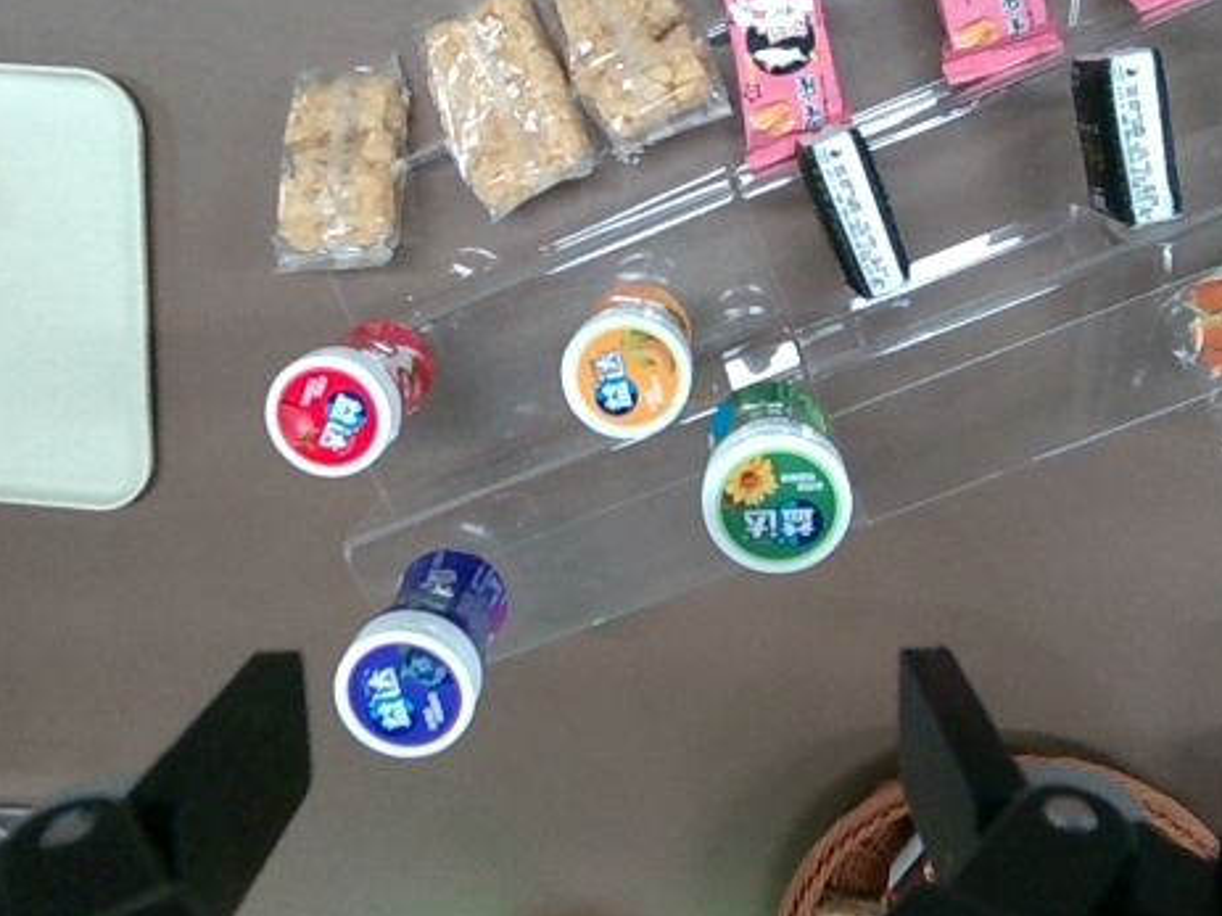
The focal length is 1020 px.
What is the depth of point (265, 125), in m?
0.58
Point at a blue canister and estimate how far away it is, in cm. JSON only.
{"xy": [410, 677], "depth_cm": 39.0}
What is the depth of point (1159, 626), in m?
0.62
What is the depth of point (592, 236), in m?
0.58
